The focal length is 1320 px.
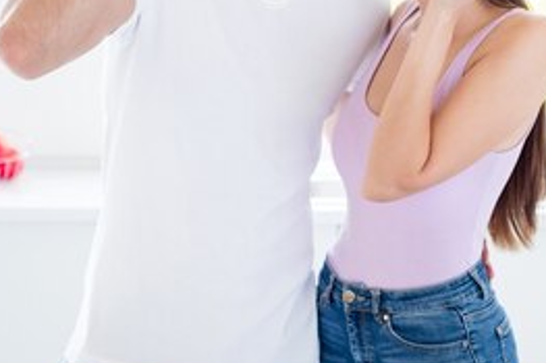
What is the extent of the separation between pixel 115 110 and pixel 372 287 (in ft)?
1.53

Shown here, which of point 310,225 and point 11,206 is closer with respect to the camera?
point 310,225

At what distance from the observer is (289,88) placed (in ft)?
6.32

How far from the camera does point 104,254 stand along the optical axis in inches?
76.9

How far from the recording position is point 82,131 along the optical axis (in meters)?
3.53

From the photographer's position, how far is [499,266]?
2937 millimetres

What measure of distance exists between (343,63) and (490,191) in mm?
297

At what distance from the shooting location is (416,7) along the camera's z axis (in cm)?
205

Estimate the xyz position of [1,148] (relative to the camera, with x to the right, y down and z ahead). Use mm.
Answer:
(-663, -82, 3244)

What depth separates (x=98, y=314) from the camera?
6.38 feet

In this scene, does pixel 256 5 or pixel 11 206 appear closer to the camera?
pixel 256 5

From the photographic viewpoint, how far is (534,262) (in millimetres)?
2931

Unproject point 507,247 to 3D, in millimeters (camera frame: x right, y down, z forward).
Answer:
(379, 107, 2123)

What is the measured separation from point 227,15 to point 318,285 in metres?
0.42

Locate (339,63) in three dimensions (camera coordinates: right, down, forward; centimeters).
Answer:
(10, -18, 199)

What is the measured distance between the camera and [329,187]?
3273 millimetres

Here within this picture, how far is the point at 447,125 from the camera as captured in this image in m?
1.82

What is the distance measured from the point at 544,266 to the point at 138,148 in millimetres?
1316

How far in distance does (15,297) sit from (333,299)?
4.10 ft

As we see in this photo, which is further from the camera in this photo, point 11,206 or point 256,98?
point 11,206

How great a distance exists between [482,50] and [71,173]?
177 centimetres
